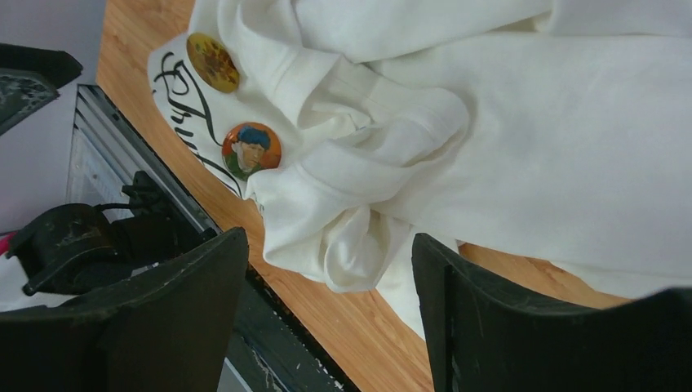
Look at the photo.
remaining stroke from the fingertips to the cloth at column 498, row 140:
7 centimeters
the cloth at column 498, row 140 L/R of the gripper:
Right
